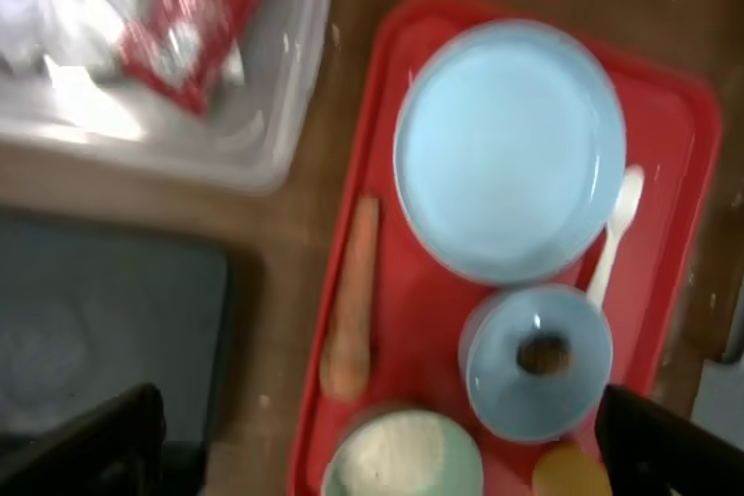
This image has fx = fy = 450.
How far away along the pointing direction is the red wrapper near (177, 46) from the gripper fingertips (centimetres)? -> 21.4 centimetres more.
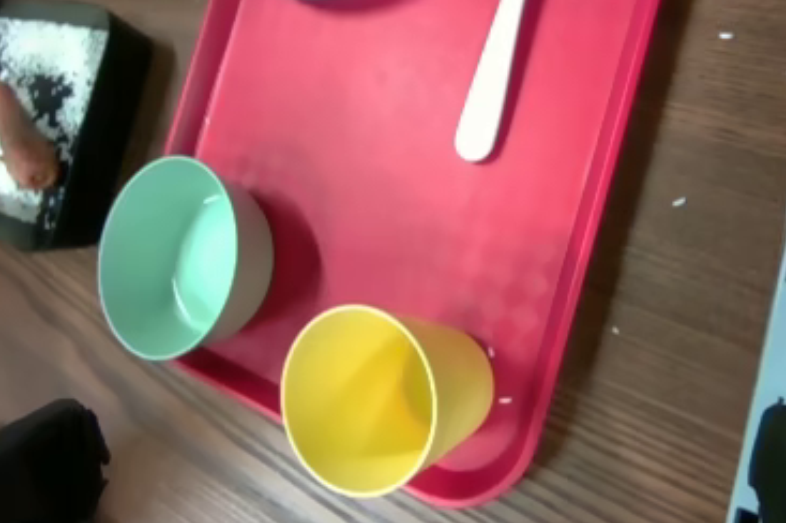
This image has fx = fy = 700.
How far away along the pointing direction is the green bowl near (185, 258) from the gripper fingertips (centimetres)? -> 31.8 centimetres more.
